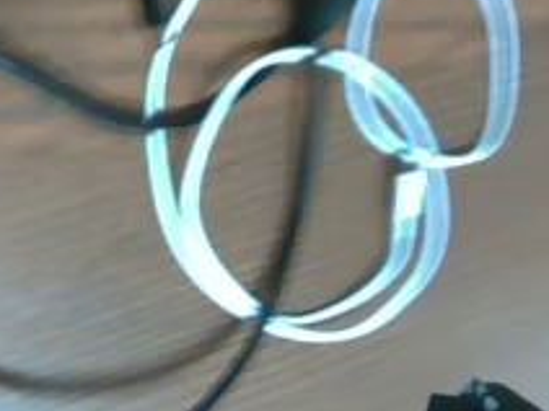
Compared with the spot at pixel <262, 127>, is the spot at pixel <462, 65> closer to the camera? Answer yes or no.
=> No.
So how far away from us is the spot at pixel <493, 156> in this picture (centimetres)?
=> 37 centimetres.
So how far away from us is the spot at pixel <249, 208> in this picture (centimetres)?
=> 30 centimetres.
If you stretched a string from the spot at pixel <444, 34> straight to the spot at pixel <493, 156>, how long would it be (centimetres)?
=> 6 centimetres.
